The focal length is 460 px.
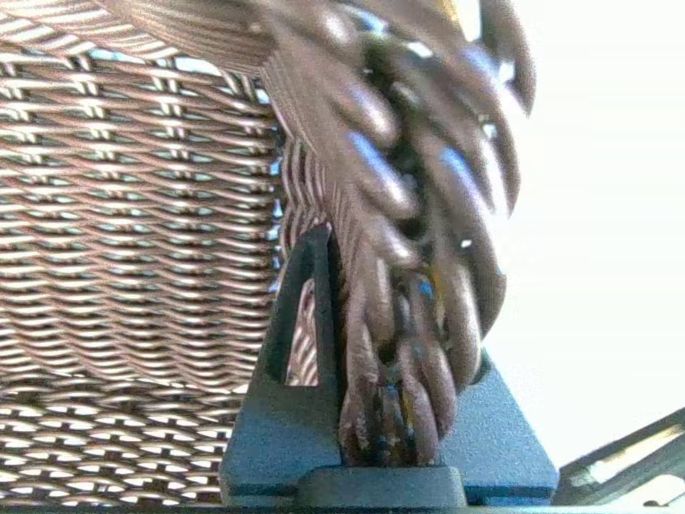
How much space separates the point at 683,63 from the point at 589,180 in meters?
0.047

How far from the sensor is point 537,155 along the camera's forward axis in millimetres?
179

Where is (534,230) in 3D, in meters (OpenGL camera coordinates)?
(0.079, 0.011, -0.197)

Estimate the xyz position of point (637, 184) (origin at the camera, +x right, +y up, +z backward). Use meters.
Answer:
(0.116, 0.029, -0.189)

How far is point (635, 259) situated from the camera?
20.7 cm

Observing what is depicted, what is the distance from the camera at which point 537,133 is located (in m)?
0.175

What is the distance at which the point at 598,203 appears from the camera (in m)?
0.192

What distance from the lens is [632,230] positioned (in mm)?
200

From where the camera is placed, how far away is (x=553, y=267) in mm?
206

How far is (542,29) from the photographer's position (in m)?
0.157

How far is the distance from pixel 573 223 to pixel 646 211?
30mm

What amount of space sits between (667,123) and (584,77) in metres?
0.039

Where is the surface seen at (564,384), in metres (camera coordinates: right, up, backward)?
(0.114, -0.066, -0.243)

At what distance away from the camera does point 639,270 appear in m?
0.210

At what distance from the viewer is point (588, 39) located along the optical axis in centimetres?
16.0
